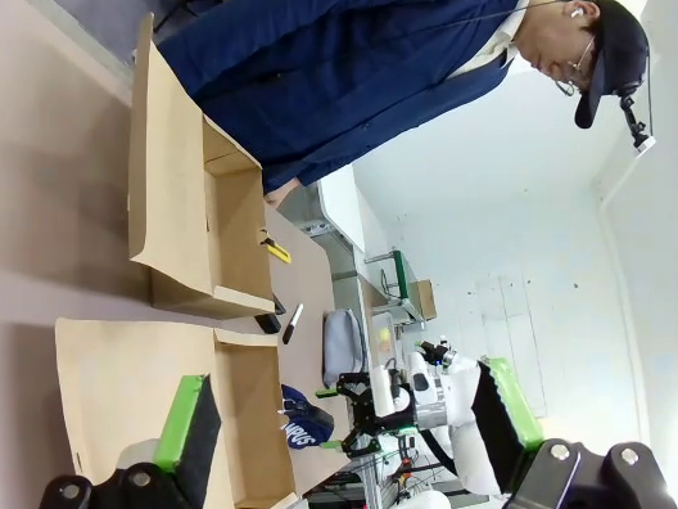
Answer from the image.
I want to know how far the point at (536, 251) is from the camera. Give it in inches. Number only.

144.7

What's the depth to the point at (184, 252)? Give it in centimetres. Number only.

43.7

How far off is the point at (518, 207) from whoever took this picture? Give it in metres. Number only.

3.840

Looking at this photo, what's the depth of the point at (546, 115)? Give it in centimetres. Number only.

300.4

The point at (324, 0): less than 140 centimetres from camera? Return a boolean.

true

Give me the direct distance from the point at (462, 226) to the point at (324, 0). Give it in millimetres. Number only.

3453

